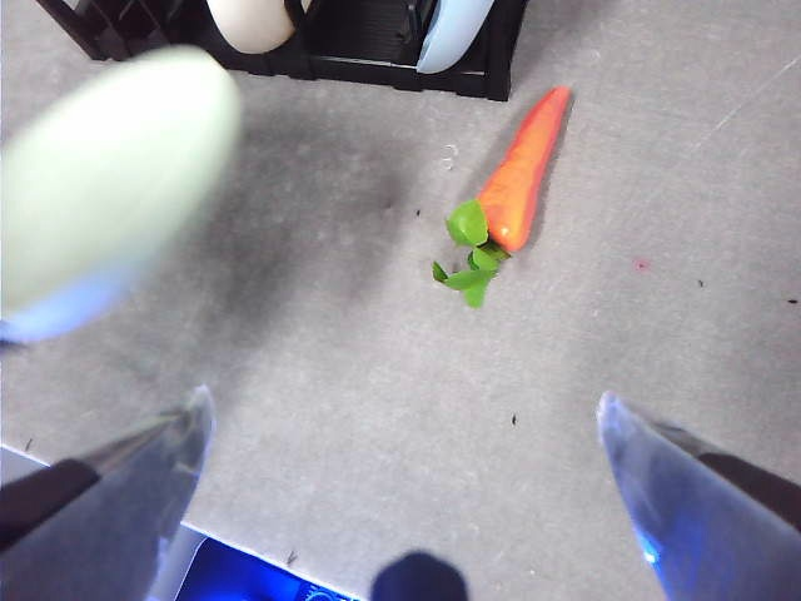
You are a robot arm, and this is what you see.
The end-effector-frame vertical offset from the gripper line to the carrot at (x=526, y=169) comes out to 0.6 inches up.
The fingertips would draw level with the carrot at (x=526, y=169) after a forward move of 10.8 inches.
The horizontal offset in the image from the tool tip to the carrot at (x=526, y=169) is 3.1 inches to the right.
